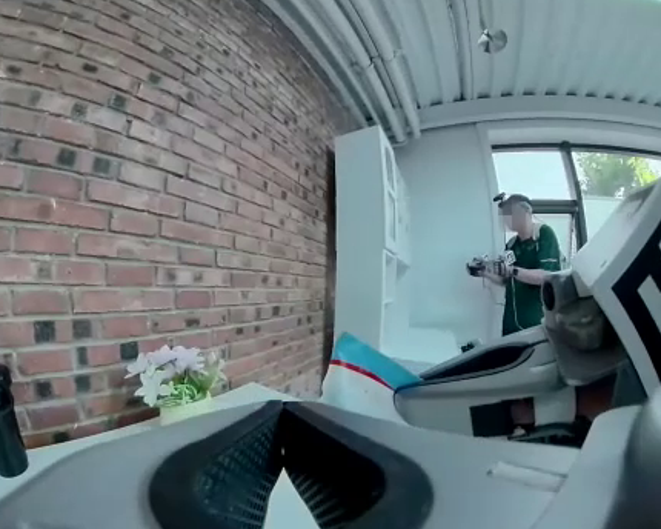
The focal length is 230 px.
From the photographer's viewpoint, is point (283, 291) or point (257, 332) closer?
point (257, 332)

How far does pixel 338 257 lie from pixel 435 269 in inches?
49.40

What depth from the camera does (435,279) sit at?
204.9 centimetres

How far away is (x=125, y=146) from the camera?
37.0 centimetres

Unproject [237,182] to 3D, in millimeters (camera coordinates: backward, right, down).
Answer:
(-685, -285, -269)

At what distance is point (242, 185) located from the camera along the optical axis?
70.3cm

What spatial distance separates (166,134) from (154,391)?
602 millimetres

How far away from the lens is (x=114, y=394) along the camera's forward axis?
0.312 meters

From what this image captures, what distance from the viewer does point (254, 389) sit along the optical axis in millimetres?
616

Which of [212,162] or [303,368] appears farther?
[303,368]

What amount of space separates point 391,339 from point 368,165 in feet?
3.019

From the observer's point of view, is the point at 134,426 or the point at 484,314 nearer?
the point at 134,426

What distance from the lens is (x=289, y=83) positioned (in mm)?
985

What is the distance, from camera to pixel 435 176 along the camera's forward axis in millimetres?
2132

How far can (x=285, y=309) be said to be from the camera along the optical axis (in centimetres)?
89.4

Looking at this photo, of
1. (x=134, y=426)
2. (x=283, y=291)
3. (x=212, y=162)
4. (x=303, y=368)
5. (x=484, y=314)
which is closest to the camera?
(x=134, y=426)

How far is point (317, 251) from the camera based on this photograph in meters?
1.139

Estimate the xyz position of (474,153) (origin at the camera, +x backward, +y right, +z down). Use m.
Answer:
(-2.031, 1.370, -1.047)

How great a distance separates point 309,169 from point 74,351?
1.116 m

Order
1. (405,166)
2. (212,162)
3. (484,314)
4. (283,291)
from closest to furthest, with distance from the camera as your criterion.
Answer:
(212,162) < (283,291) < (484,314) < (405,166)

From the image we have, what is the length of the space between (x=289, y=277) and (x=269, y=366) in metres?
0.364

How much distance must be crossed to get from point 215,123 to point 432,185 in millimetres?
2016

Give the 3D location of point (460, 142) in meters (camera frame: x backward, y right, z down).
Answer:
(-2.077, 1.267, -1.166)
